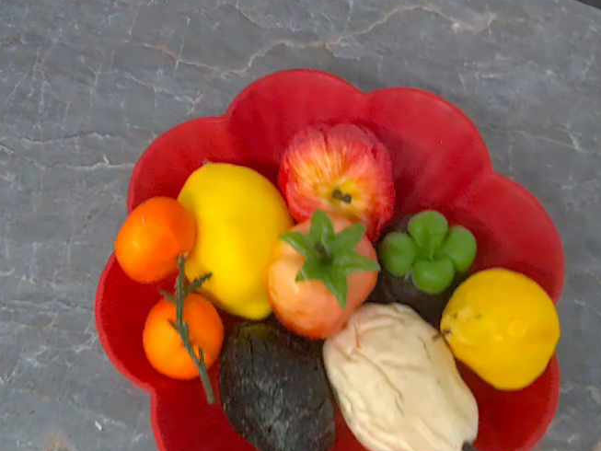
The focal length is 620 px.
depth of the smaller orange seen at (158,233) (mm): 314
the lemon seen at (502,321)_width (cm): 5.5
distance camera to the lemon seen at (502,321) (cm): 29.8
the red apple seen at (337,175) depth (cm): 33.1
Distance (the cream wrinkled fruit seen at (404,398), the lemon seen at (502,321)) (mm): 59
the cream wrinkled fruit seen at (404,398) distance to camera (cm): 29.8
